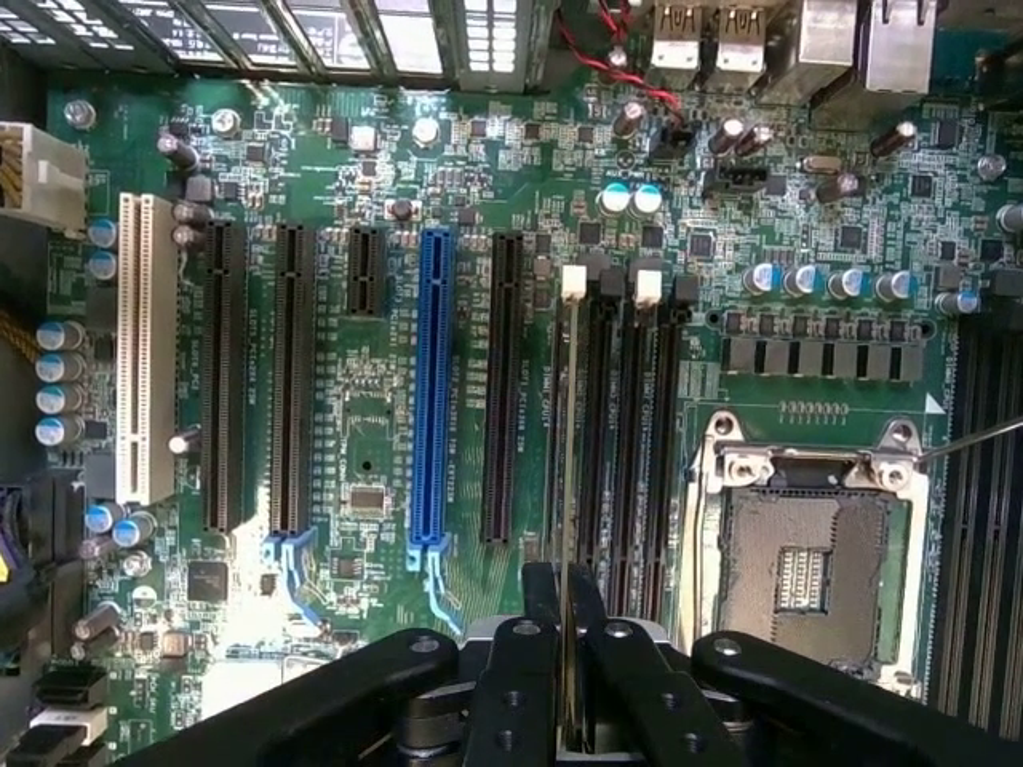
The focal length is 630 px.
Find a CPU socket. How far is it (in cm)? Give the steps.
Position in the image: (808, 552)
Opposite edges: (680, 547), (925, 558)
Apparent size = √((925 − 680)² + (558 − 547)²) = 245 px
Actual size ≈ 7.8 cm
Depth = focal length × actual size / apparent size = 630 × 7.8 / 245 = 20.1 cm
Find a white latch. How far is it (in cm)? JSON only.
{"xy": [574, 286], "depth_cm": 17.0}
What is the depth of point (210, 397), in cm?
17.9
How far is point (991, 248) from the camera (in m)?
0.19
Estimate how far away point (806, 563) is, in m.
0.19
